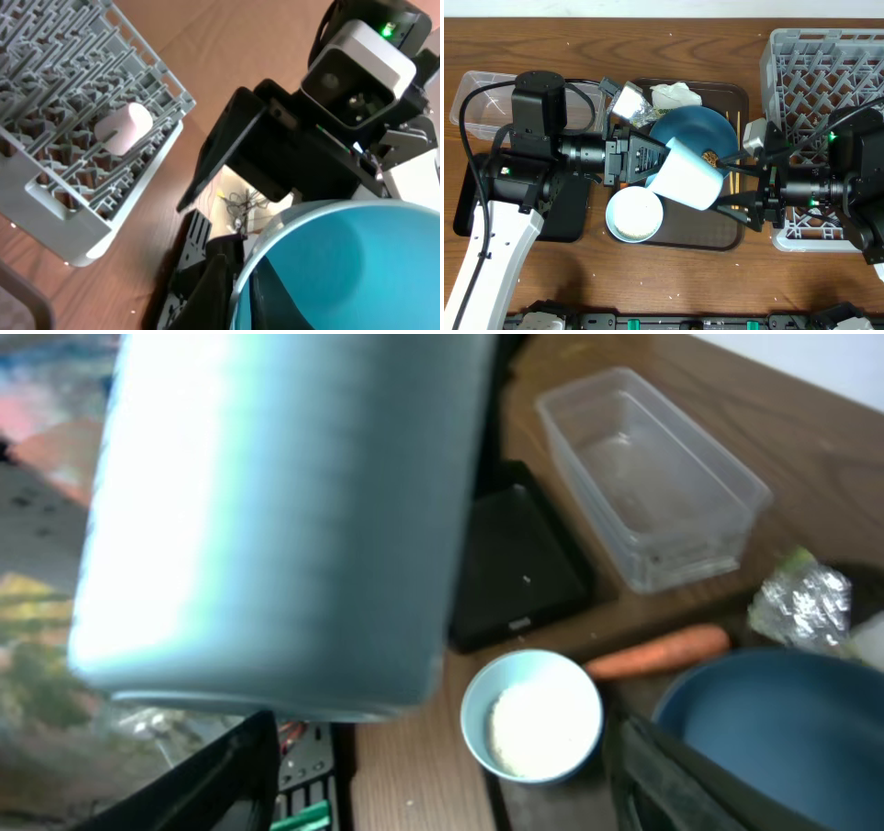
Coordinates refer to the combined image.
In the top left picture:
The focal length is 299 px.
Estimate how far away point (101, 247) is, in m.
0.43
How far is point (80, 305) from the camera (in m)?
0.40
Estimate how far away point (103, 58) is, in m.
0.68
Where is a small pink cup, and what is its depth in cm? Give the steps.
Pixel: (125, 129)
Opposite edges: (109, 112), (137, 141)
Apparent span = √((137 − 109)² + (141 − 112)²) = 40 px
Actual span ≈ 7.2 cm
Depth = focal length × actual span ÷ apparent span = 299 × 7.2 ÷ 40 = 53.8 cm
